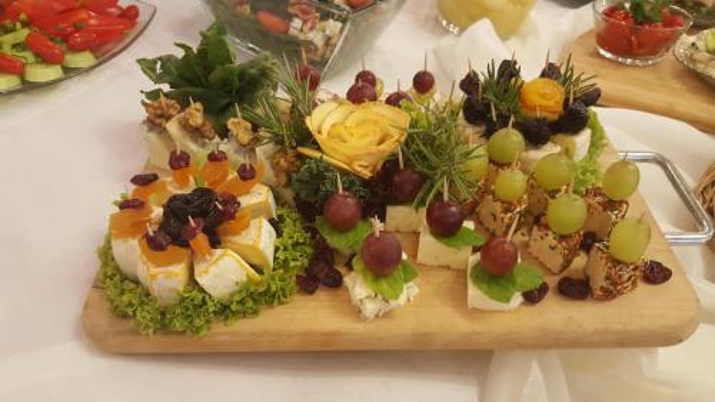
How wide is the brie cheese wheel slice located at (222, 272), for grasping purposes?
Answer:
1.6 in
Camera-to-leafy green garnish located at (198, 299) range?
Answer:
25.2 in
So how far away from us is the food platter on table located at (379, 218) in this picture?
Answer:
28.5 in
